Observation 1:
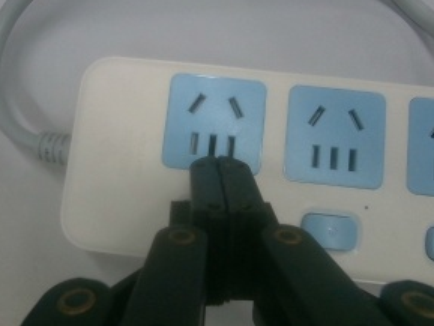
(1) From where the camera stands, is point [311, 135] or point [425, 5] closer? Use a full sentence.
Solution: Of point [425, 5] and point [311, 135], the one nearer the lens is point [311, 135].
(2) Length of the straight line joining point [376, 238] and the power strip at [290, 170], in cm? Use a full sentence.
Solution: The distance of point [376, 238] from the power strip at [290, 170] is about 3.6 centimeters.
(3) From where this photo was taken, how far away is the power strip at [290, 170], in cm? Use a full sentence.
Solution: The power strip at [290, 170] appears at a camera distance of 11.6 centimeters.
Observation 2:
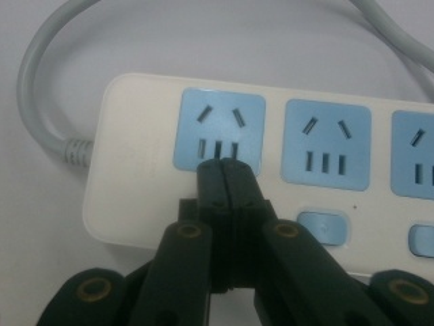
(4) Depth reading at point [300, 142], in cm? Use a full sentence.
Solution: From the lens, point [300, 142] is about 11.9 centimeters away.
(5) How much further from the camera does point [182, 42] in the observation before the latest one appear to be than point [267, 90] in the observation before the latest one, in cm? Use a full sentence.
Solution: Depth-wise, point [182, 42] in the observation before the latest one exceeds point [267, 90] in the observation before the latest one by 3.1 centimeters.
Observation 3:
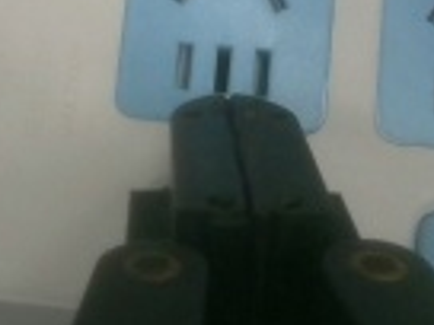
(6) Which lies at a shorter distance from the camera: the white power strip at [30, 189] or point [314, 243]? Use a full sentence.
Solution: Of the white power strip at [30, 189] and point [314, 243], the lower depth value goes to point [314, 243].
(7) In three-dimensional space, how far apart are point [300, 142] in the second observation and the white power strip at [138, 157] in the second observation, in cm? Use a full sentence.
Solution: Measured point to point, point [300, 142] in the second observation and the white power strip at [138, 157] in the second observation are 6.4 centimeters apart.
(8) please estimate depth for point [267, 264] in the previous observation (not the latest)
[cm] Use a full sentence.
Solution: Measured from the camera, point [267, 264] in the previous observation (not the latest) is 6.9 centimeters away.
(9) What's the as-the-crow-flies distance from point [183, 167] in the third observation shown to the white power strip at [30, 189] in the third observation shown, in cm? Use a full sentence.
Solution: Taking depth into account, point [183, 167] in the third observation shown and the white power strip at [30, 189] in the third observation shown are 4.0 centimeters apart.
